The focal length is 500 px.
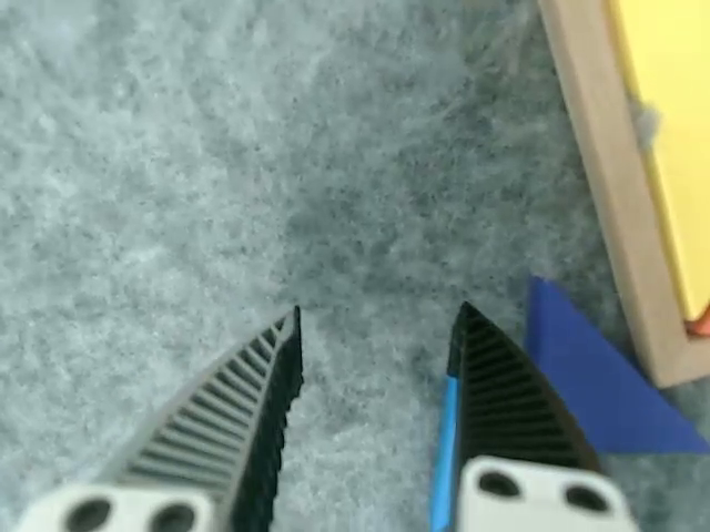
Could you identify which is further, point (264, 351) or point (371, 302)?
point (371, 302)

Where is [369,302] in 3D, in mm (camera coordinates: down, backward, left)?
(9, -137, -4)

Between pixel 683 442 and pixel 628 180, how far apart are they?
7.1 centimetres

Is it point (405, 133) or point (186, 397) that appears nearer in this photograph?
point (186, 397)

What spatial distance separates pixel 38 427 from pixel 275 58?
127 mm

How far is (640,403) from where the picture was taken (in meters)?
0.130

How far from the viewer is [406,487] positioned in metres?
0.147

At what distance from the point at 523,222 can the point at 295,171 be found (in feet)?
0.200

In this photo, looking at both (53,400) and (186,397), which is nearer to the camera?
(186,397)

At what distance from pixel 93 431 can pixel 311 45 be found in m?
0.125

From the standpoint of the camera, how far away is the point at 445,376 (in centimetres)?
14.0

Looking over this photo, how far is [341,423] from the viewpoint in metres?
0.144

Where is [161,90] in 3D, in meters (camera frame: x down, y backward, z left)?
(-0.046, -0.129, 0.049)

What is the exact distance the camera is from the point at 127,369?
0.474 feet

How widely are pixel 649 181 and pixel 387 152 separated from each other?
63 millimetres

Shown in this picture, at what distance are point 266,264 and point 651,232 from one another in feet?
0.317

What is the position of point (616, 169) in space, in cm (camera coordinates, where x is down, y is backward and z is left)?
(-2.4, -11.8, -6.2)

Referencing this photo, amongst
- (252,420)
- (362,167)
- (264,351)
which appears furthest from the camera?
(362,167)

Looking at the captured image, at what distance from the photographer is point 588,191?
0.128m

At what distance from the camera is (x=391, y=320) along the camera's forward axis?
0.452ft

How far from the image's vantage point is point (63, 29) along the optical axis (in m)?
0.127

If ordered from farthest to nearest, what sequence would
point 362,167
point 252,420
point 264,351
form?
point 362,167 > point 264,351 > point 252,420

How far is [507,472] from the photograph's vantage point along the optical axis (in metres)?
0.075
